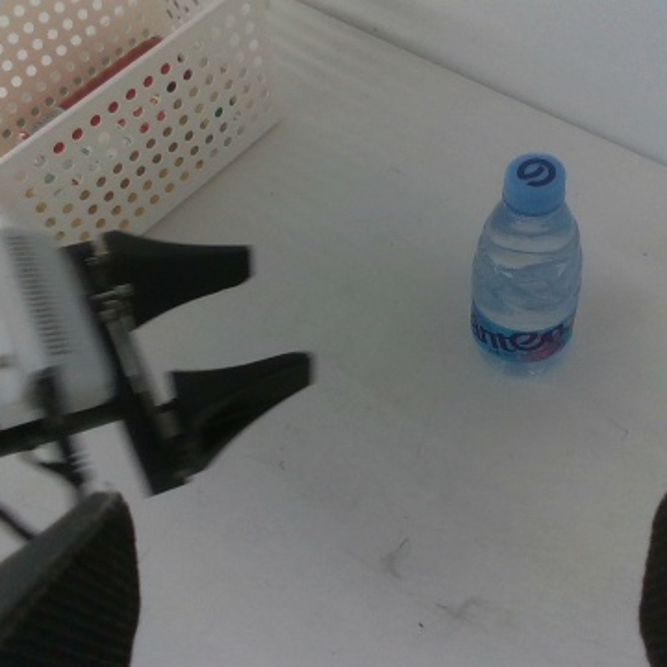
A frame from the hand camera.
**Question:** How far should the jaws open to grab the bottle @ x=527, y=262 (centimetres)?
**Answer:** It measures about 6.1 cm.

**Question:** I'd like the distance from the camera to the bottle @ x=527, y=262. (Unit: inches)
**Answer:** About 18.2 in from the camera.

